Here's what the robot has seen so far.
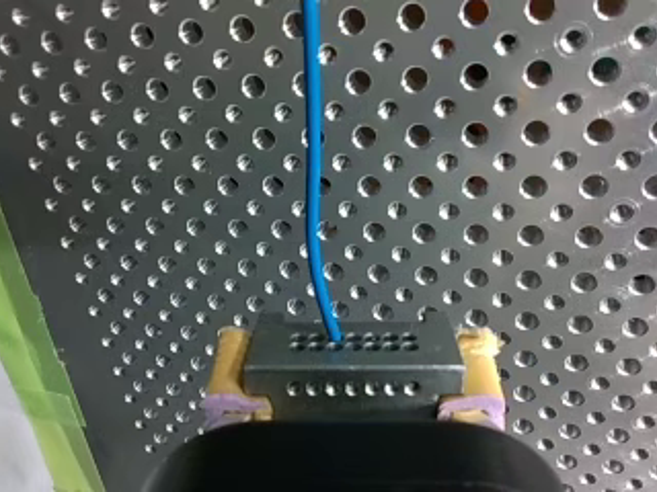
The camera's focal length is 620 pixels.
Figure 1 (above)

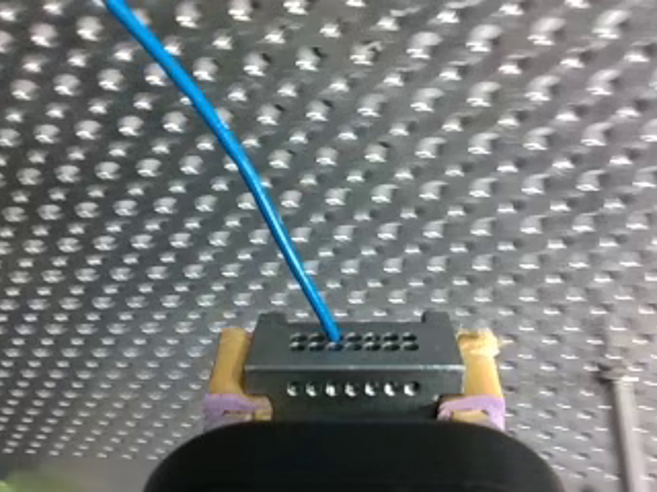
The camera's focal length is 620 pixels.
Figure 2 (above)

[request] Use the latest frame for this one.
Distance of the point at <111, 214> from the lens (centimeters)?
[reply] 29.0 cm.
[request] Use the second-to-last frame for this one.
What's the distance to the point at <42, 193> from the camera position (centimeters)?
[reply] 28.6 cm.
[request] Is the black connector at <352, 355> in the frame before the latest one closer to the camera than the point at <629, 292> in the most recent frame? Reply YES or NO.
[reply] YES.
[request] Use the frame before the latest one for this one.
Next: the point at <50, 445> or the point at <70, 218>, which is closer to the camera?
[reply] The point at <70, 218>.
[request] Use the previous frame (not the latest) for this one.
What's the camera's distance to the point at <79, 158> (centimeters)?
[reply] 27.0 cm.
